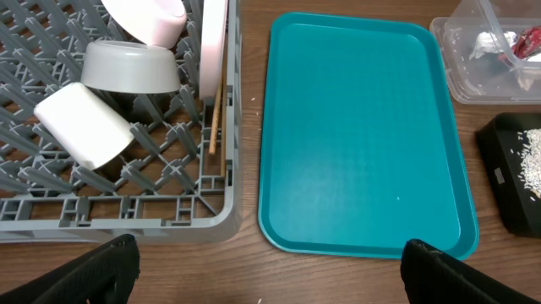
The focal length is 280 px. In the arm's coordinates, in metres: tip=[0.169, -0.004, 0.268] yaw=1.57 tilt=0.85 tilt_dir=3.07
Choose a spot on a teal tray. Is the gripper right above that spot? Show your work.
Teal tray: at (365, 187)
Spot straight below the gripper: (251, 260)
Gap right in the image ≈ 0.161 m
Gap up in the image ≈ 0.101 m
Image right, in the arm's axes = (cos(yaw), sin(yaw)) = (cos(1.57), sin(1.57)) = (0.001, 1.000)
Image up, in the arm's axes = (-sin(yaw), cos(yaw)) = (-1.000, 0.001)
Move = gap right × image right + gap up × image up = 0.161 × (0.001, 1.000) + 0.101 × (-1.000, 0.001) = (-0.101, 0.161) m
Target = tip + move = (0.169, -0.004) + (-0.101, 0.161) = (0.068, 0.157) m
Distance to move = √((-0.101)² + 0.161²) = 0.190 m
Lined up (within 0.02 m)? 0.190 ≥ 0.02, so no
